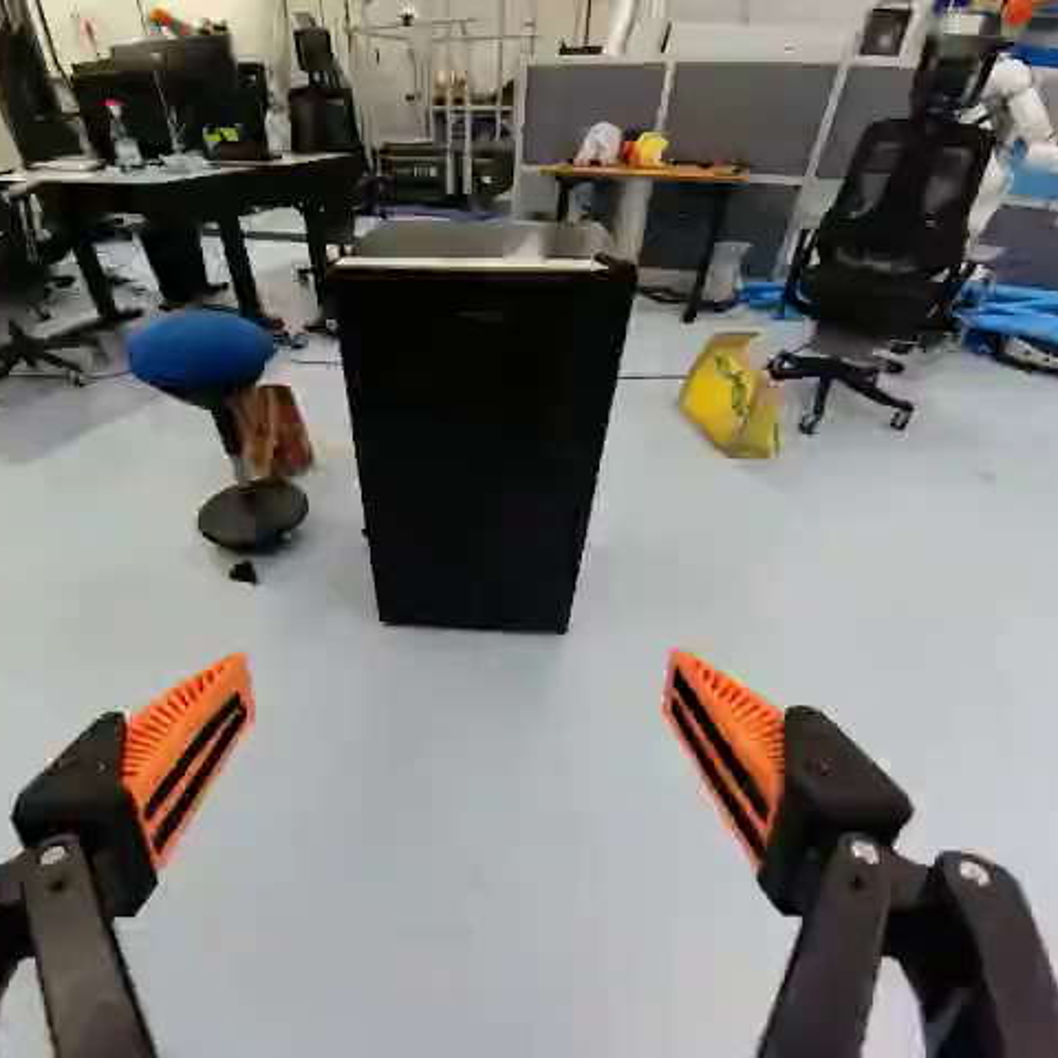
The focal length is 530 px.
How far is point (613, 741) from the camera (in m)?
1.04
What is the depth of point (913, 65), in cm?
237.7
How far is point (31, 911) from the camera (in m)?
0.09
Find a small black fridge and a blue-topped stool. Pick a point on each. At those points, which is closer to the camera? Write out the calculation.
Small black fridge: pixel (483, 441), depth ≈ 93.0 cm
Blue-topped stool: pixel (199, 353), depth ≈ 110.1 cm
Compare the depths: 93.0 < 110.1
Answer: small black fridge
